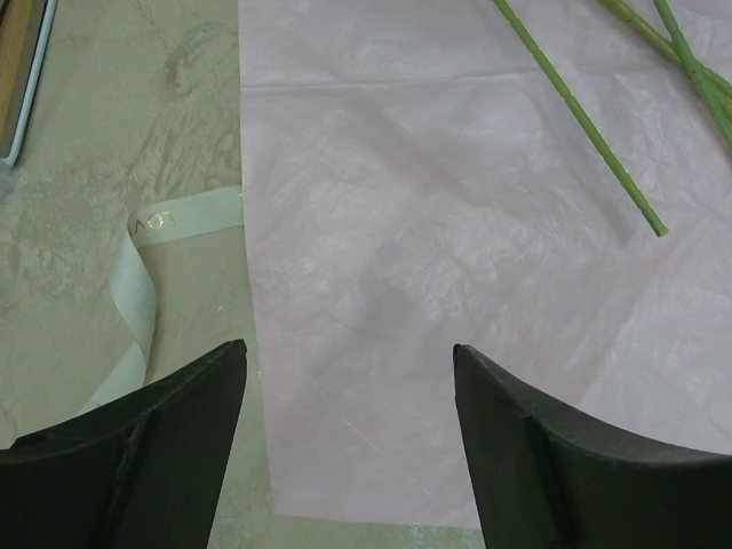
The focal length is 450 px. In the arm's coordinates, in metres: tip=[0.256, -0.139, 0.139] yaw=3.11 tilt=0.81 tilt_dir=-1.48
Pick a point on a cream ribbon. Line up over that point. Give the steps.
Cream ribbon: pixel (214, 211)
Going straight down, the gripper lands at: (383, 311)
Error right in the picture ~ -0.106 m
Error up in the picture ~ 0.061 m
Picture right, in the arm's axes = (cos(yaw), sin(yaw)) = (cos(3.11), sin(3.11)) = (-1.000, 0.032)
Picture up, in the arm's axes = (-sin(yaw), cos(yaw)) = (-0.032, -1.000)
Move = error right * picture right + error up * picture up = -0.106 * (-1.000, 0.032) + 0.061 * (-0.032, -1.000) = (0.104, -0.064) m
New position = tip + move = (0.256, -0.139) + (0.104, -0.064) = (0.360, -0.203) m
Length of the move = sqrt(0.104**2 + (-0.064)**2) = 0.122 m
Already lined up (within 0.02 m)? 0.122 >= 0.02, so no
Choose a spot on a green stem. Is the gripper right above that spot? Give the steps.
Green stem: pixel (511, 20)
Going straight down, the gripper lands at: (383, 311)
Error right in the picture ~ 0.074 m
Error up in the picture ~ 0.168 m
Picture right, in the arm's axes = (cos(yaw), sin(yaw)) = (cos(3.11), sin(3.11)) = (-1.000, 0.032)
Picture up, in the arm's axes = (-sin(yaw), cos(yaw)) = (-0.032, -1.000)
Move = error right * picture right + error up * picture up = 0.074 * (-1.000, 0.032) + 0.168 * (-0.032, -1.000) = (-0.079, -0.166) m
New position = tip + move = (0.256, -0.139) + (-0.079, -0.166) = (0.177, -0.305) m
Length of the move = sqrt((-0.079)**2 + (-0.166)**2) = 0.184 m
Lined up (within 0.02 m)? 0.184 >= 0.02, so no
